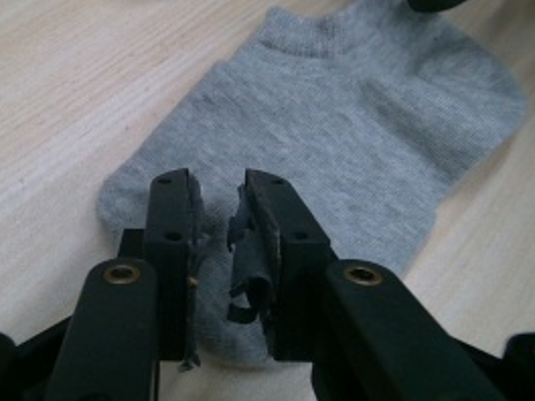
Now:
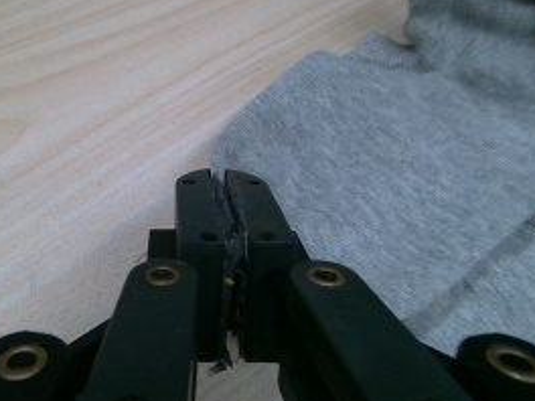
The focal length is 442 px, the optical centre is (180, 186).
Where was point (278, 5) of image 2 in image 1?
out of view
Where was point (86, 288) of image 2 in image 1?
out of view
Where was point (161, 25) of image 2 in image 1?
out of view
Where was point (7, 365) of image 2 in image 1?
on the gripper
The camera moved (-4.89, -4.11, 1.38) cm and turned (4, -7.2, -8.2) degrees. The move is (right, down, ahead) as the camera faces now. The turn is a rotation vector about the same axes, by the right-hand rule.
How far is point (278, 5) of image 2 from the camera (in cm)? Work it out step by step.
Match in image 1: out of view, so can't triangulate
Depth: about 17.9 cm
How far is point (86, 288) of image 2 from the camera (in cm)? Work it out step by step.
Match in image 1: out of view, so can't triangulate
Depth: about 11.8 cm
